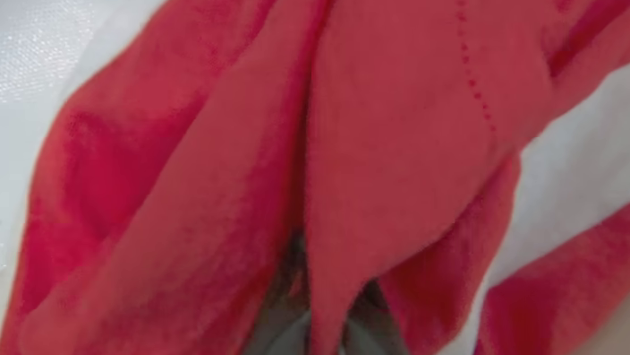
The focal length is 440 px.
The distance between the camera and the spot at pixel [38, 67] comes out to 17.0 cm.
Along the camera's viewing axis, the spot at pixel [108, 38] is 17.7 cm out.
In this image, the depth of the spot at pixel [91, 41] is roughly 17.7 cm.
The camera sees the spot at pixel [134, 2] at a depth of 18.1 cm.
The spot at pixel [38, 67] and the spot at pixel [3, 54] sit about 1.3 cm from each other.
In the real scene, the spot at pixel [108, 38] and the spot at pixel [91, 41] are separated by 0.7 cm, point to point.
